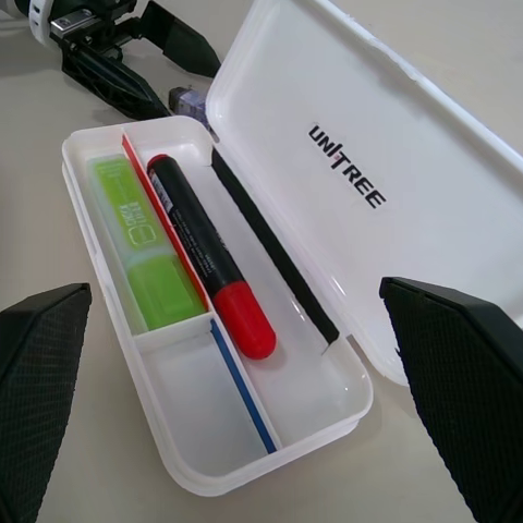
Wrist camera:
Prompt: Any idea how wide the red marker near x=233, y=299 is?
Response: 17 mm.

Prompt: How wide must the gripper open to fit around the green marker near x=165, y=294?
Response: 24 mm.

